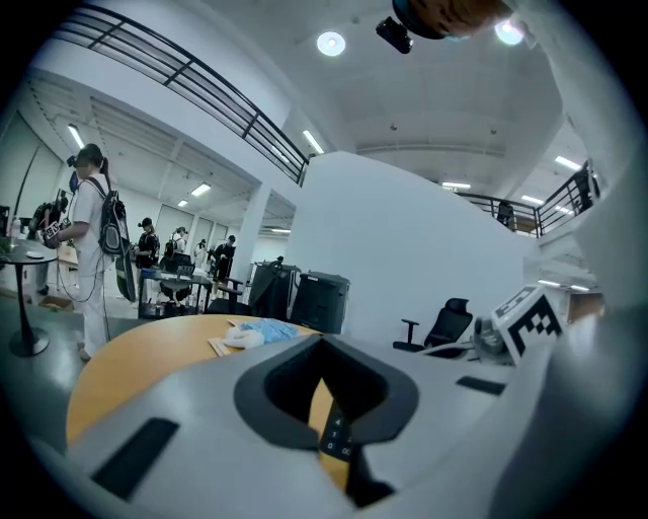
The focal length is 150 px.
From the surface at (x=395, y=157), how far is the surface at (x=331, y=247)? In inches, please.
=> 180.0 inches.
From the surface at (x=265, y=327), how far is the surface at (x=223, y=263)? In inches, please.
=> 98.4 inches.
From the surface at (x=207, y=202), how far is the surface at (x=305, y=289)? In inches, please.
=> 164.1 inches.
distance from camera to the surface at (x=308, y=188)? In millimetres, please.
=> 2925 millimetres.
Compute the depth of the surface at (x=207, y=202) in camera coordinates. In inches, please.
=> 142.1 inches.
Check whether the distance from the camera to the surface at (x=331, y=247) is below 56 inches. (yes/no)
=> No.
